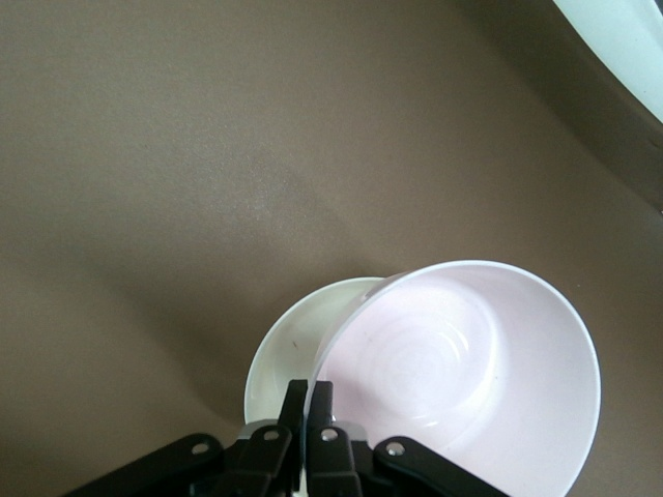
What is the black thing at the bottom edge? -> It is a robot gripper with metal screws or pins at its joints.
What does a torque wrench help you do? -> It helps you tighten a bolt or nut to a set amount of torque.
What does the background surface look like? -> A smooth, plain brown surface
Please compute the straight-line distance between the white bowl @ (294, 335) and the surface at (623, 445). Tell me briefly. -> I'd say 10.3 inches.
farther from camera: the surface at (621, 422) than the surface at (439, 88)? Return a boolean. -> True
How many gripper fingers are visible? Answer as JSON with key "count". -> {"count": 2}
